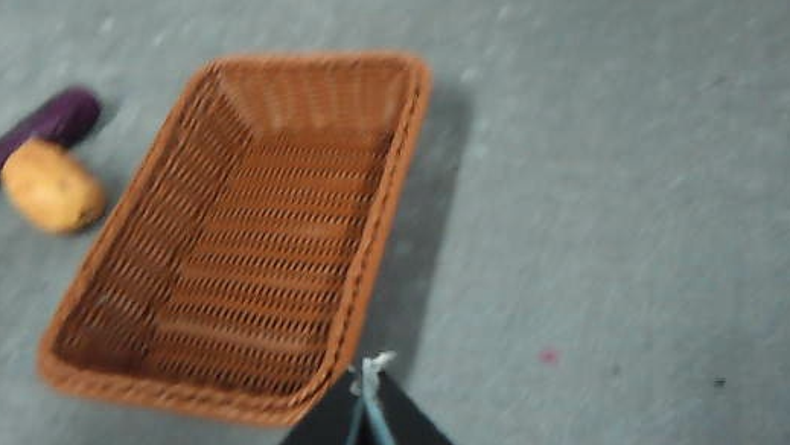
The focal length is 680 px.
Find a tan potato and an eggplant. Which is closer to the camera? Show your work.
Tan potato: at (58, 195), depth ~ 51.2 cm
Eggplant: at (61, 122), depth ~ 58.5 cm
Compare the depths: 51.2 < 58.5
Closer to the camera: tan potato
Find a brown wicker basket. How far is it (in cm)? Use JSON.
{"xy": [216, 297], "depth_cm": 46.5}
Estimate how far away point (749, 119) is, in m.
0.47
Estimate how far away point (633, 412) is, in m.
0.37
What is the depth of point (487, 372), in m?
0.40
